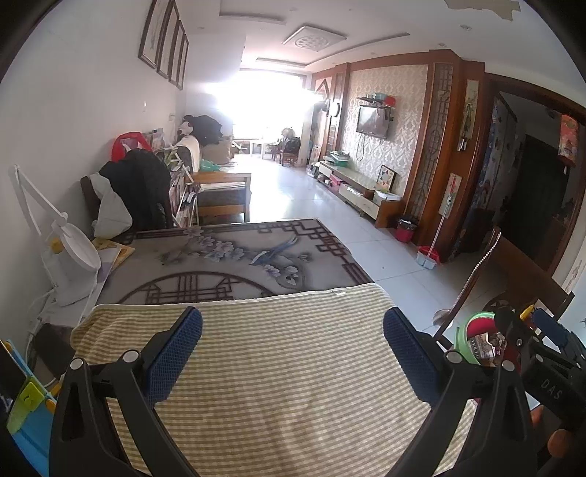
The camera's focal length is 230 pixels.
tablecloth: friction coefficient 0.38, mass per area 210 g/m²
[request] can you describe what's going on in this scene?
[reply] it's a long, bright living space seen over a table with a checked cloth and a dark surface with a bird and flower design behind it. the black gripper jaws with blue pads reach in from both sides at the bottom. further back there's a tiled floor, a wall-mounted tv, a low cabinet and a bright window at the far end.
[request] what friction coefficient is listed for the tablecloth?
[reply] 0.38
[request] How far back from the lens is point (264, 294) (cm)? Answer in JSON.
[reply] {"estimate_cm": 48.6}
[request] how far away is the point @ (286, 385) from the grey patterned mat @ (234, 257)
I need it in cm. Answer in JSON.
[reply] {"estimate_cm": 36.8}
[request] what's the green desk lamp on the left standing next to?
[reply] the lamp is white, not green; it's by the wall
